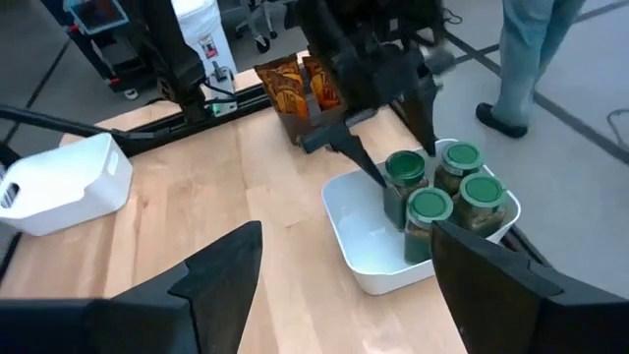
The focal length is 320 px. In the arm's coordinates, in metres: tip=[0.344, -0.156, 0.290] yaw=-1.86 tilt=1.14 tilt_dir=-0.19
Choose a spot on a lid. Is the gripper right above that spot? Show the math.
Lid: pixel (484, 190)
Spot straight below the gripper: below the picture
Error right in the picture ≈ 0.125 m
Error up in the picture ≈ 0.151 m
Picture right, in the arm's axes = (cos(yaw), sin(yaw)) = (cos(-1.86), sin(-1.86)) = (-0.285, -0.958)
Picture up, in the arm's axes = (-sin(yaw), cos(yaw)) = (0.958, -0.285)
Move = error right * picture right + error up * picture up = 0.125 * (-0.285, -0.958) + 0.151 * (0.958, -0.285) = (0.109, -0.163) m
Target = tip + move = (0.344, -0.156) + (0.109, -0.163) = (0.453, -0.319) m
Length of the move = sqrt(0.109^2 + (-0.163)^2) = 0.196 m
Lined up (within 0.02 m)? 0.196 >= 0.02, so no
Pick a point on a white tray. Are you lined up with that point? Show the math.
White tray: pixel (370, 239)
Spot straight below the gripper: below the picture
Error right in the picture ≈ 0.004 m
Error up in the picture ≈ 0.176 m
Picture right, in the arm's axes = (cos(yaw), sin(yaw)) = (cos(-1.86), sin(-1.86)) = (-0.285, -0.958)
Picture up, in the arm's axes = (-sin(yaw), cos(yaw)) = (0.958, -0.285)
Move = error right * picture right + error up * picture up = 0.004 * (-0.285, -0.958) + 0.176 * (0.958, -0.285) = (0.167, -0.054) m
Target = tip + move = (0.344, -0.156) + (0.167, -0.054) = (0.511, -0.210) m
Length of the move = sqrt(0.167^2 + (-0.054)^2) = 0.176 m
Lined up (within 0.02 m)? 0.176 >= 0.02, so no
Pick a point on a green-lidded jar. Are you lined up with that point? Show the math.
Green-lidded jar: pixel (428, 206)
Spot straight below the gripper: below the picture
Error right in the picture ≈ 0.068 m
Error up in the picture ≈ 0.139 m
Picture right, in the arm's axes = (cos(yaw), sin(yaw)) = (cos(-1.86), sin(-1.86)) = (-0.285, -0.958)
Picture up, in the arm's axes = (-sin(yaw), cos(yaw)) = (0.958, -0.285)
Move = error right * picture right + error up * picture up = 0.068 * (-0.285, -0.958) + 0.139 * (0.958, -0.285) = (0.114, -0.105) m
Target = tip + move = (0.344, -0.156) + (0.114, -0.105) = (0.458, -0.261) m
Length of the move = sqrt(0.114^2 + (-0.105)^2) = 0.155 m
Lined up (within 0.02 m)? 0.155 >= 0.02, so no
